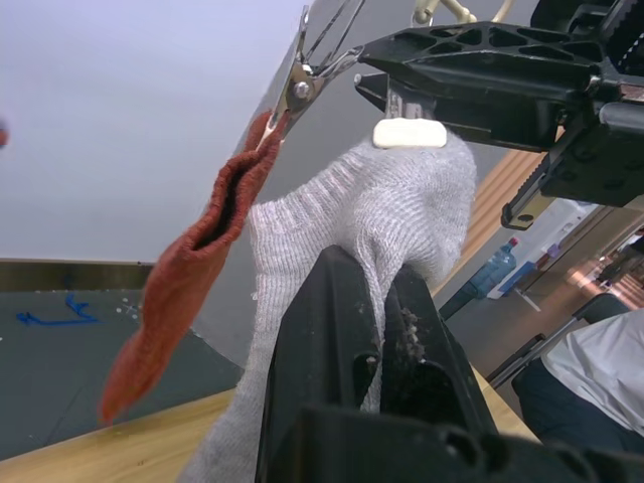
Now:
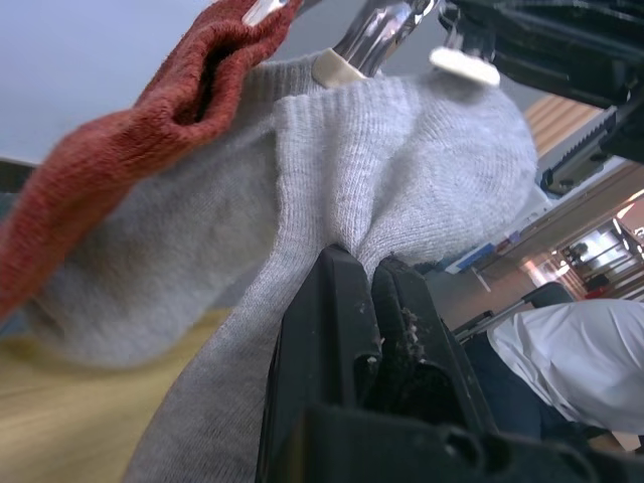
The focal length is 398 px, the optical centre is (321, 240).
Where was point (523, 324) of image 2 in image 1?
[578, 344]
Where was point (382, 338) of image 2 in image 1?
on the gripper
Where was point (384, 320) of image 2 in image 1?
on the gripper
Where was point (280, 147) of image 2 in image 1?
moved
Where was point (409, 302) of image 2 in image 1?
on the gripper
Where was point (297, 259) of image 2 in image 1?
hidden
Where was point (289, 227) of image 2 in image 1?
moved
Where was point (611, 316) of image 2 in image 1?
out of view
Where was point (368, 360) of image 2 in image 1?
on the gripper
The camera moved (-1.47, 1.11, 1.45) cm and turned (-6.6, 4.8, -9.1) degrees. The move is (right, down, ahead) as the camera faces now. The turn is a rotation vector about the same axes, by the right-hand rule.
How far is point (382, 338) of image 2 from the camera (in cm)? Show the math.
Match in image 1: it moves with the camera, so can't triangulate
Depth ≈ 6.9 cm
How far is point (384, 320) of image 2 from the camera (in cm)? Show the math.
Match in image 1: it moves with the camera, so can't triangulate
Depth ≈ 7.0 cm
